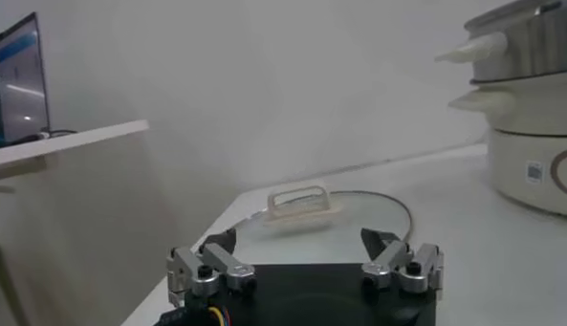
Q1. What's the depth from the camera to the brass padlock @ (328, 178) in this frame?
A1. There isn't a brass padlock in this view.

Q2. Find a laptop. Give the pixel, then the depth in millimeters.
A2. (8, 82), 704 millimetres

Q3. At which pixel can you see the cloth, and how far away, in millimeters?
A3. I can't spot any cloth.

